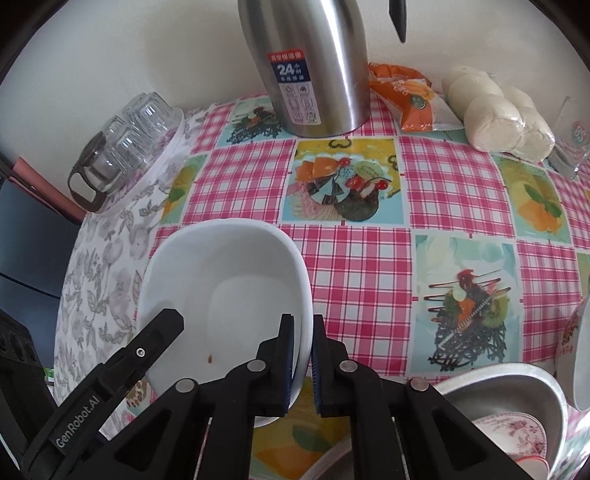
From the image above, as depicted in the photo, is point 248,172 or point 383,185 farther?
point 248,172

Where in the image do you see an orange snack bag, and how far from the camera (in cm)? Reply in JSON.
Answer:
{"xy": [415, 100], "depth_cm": 20.1}

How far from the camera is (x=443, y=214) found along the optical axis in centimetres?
18.3

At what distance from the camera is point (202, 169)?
0.951ft

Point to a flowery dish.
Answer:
(509, 435)

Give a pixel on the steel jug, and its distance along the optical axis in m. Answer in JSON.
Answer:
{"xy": [313, 66], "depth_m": 0.175}

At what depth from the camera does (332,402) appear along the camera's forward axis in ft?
0.189

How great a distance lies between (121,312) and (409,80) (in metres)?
0.474

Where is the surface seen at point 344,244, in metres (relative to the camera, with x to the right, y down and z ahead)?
(0.042, 0.004, 0.197)

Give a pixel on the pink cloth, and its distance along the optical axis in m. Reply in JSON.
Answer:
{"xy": [354, 266], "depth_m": 0.187}

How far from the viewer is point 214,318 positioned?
6.20 inches

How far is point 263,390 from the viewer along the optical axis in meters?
0.064

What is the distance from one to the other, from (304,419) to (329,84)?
1.004 feet

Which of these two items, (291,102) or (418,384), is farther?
(291,102)

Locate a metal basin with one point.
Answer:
(528, 394)

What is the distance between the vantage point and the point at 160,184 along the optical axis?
0.309 m

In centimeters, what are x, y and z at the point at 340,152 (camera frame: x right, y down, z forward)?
(5.0, -9.8, 24.2)

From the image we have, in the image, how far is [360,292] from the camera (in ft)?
0.579

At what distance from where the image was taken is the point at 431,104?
198 millimetres

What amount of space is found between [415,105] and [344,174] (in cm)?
12.2

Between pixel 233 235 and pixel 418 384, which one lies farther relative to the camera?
pixel 233 235

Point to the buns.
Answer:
(497,115)

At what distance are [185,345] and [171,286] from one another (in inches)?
1.65
